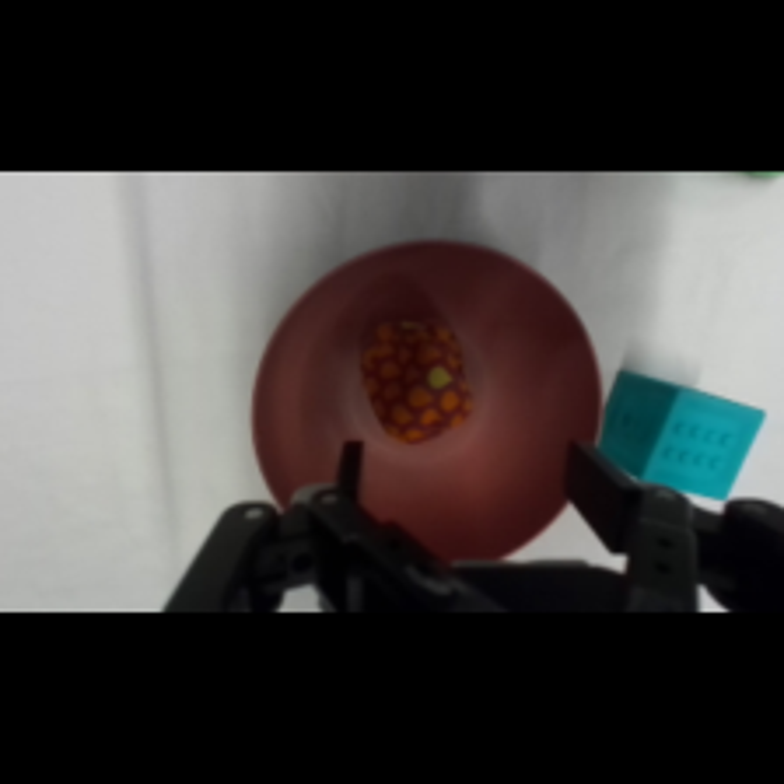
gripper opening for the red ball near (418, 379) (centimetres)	5.8
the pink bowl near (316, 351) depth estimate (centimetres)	23.8
